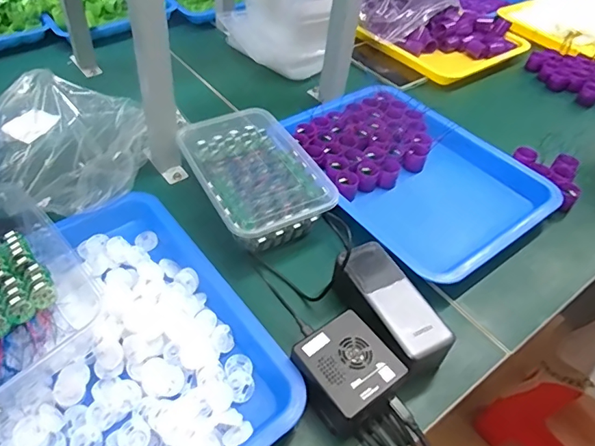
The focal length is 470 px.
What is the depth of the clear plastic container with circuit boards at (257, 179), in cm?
60.7
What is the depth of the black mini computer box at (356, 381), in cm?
42.9
